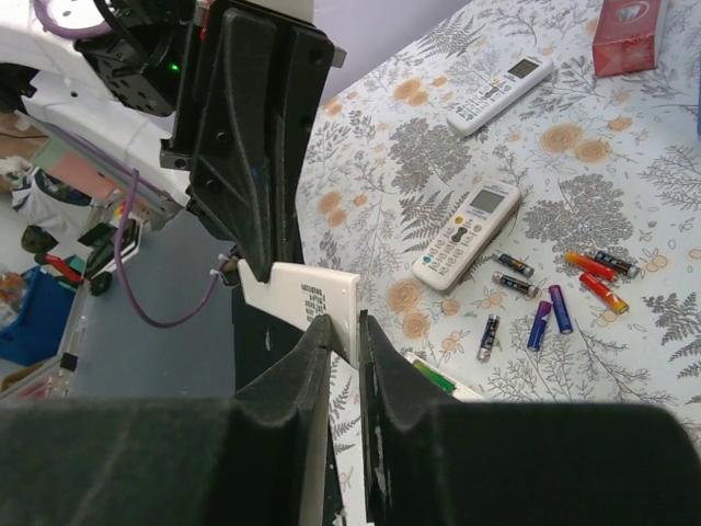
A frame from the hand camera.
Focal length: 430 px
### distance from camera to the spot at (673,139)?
Around 38.9 cm

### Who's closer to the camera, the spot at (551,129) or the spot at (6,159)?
The spot at (551,129)

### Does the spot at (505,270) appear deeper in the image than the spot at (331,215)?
No

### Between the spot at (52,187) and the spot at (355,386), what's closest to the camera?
The spot at (355,386)

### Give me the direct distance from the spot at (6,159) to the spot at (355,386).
Around 128.9 cm

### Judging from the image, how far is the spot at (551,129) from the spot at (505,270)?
Around 18.0 cm

